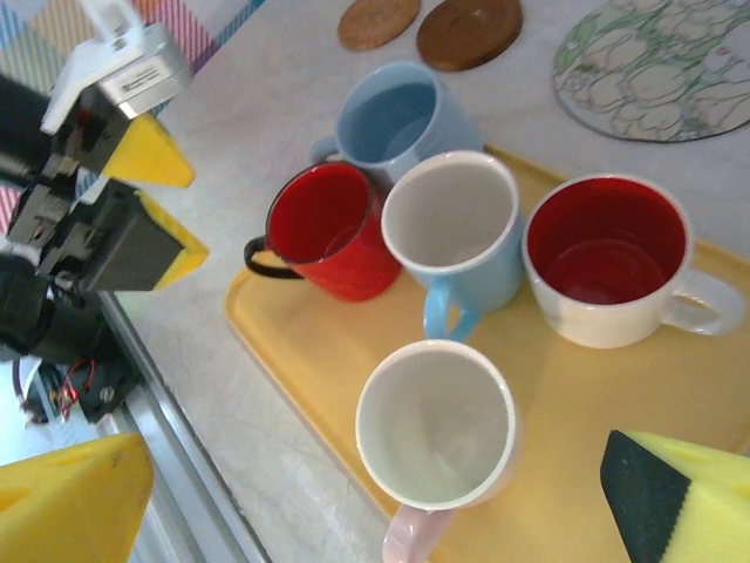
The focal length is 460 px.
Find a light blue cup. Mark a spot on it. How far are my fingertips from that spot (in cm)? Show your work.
Where the fingertips would meet: pixel (376, 456), depth ≈ 9.3 cm
Light blue cup: pixel (451, 223), depth ≈ 33.8 cm
Forward = object depth - fingertip depth = 33.8 - 9.3 = 24.5 cm
Right of the fingertips ≈ 5.9 cm
Down from the fingertips ≈ -7.9 cm
Total distance = sqrt(forward^2 + right^2 + down^2) = sqrt(24.5^2 + 5.9^2 + (-7.9)^2) = 26.4 cm
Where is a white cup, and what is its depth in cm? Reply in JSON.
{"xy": [438, 422], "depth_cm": 31.0}
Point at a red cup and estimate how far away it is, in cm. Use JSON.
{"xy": [324, 216], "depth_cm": 39.6}
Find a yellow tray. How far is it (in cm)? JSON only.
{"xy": [677, 384], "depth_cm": 27.6}
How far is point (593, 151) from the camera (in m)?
0.37
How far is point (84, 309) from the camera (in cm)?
50.9
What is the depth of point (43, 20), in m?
0.58
